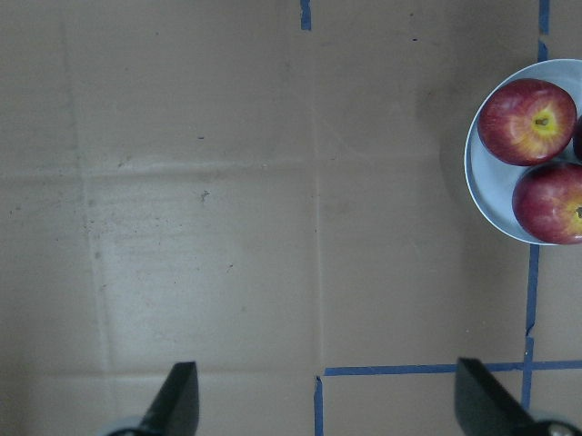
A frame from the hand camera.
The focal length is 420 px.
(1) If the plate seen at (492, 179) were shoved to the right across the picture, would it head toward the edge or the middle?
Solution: the edge
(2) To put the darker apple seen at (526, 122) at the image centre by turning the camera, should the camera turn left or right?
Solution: right
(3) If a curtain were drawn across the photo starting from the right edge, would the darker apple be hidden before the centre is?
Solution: yes
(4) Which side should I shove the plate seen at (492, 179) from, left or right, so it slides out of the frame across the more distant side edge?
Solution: right
